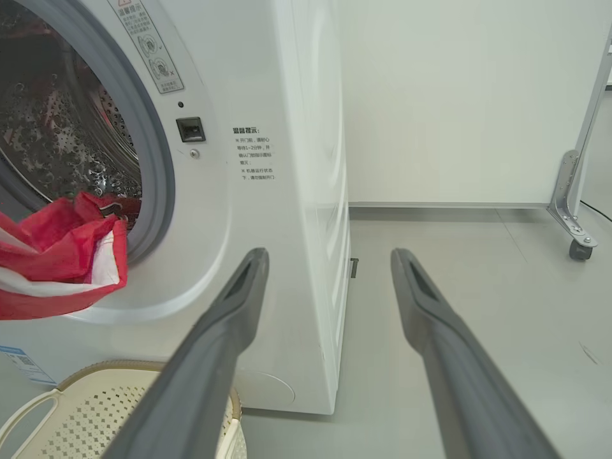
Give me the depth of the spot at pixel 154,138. About 26.9 centimetres.
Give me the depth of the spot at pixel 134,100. About 25.2 centimetres.
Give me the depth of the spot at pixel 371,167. About 84.0 centimetres.
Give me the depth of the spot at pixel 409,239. About 85.3 centimetres.
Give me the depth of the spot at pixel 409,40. About 65.3 centimetres.
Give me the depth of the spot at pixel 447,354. About 6.7 centimetres.
